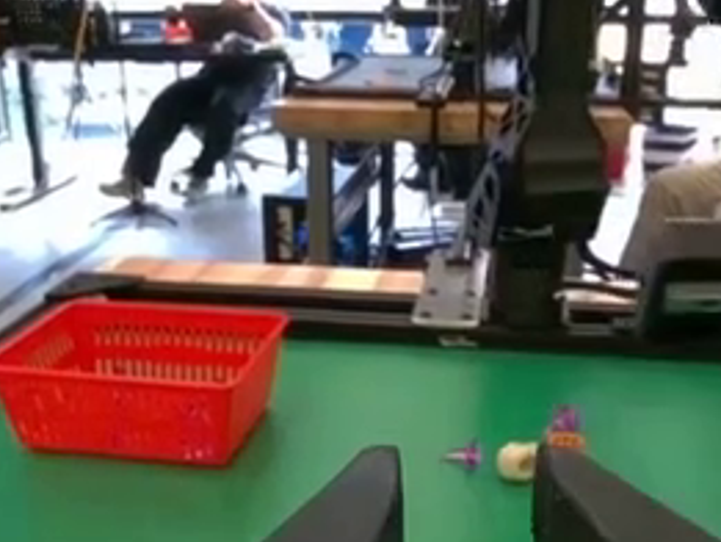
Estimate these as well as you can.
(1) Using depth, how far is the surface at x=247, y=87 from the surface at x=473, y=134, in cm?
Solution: 195.2
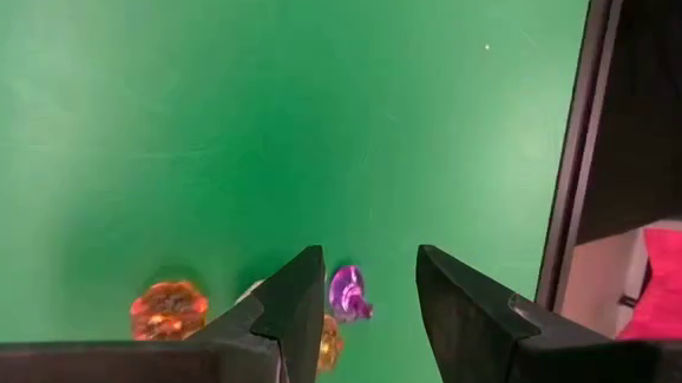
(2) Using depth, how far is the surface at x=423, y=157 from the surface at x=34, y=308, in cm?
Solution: 14.2
